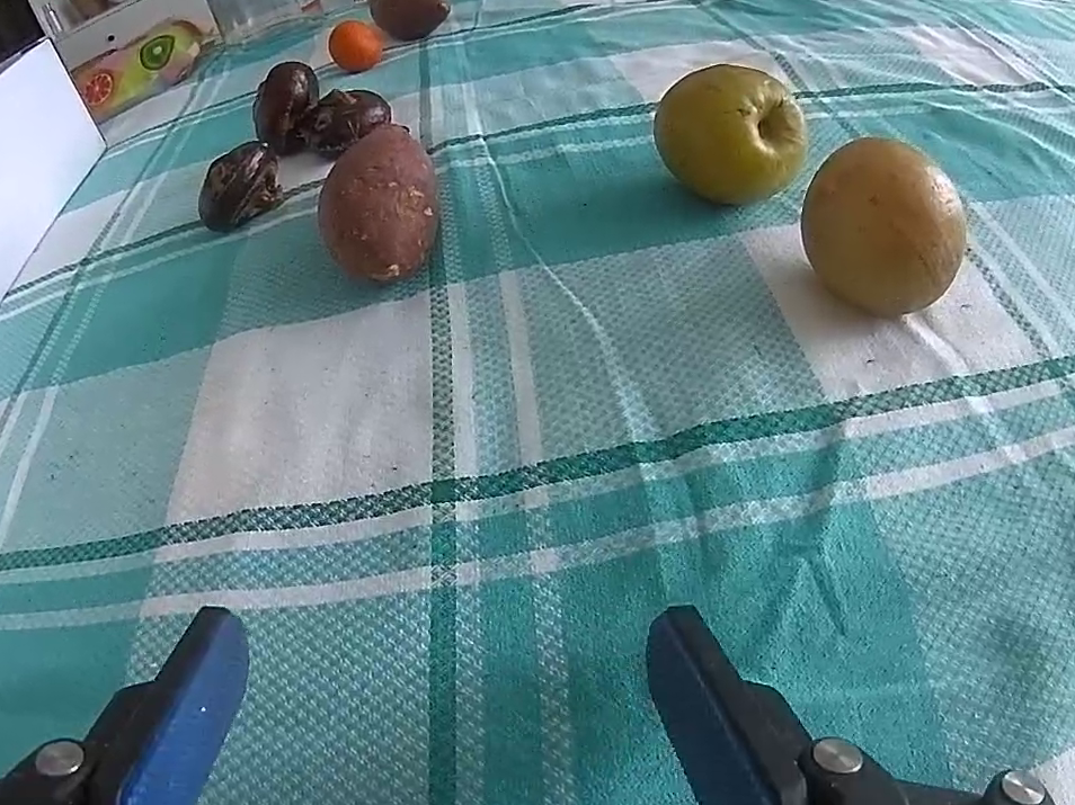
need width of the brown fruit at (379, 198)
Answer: 1.5 inches
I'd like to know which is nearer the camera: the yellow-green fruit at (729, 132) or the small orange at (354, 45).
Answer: the yellow-green fruit
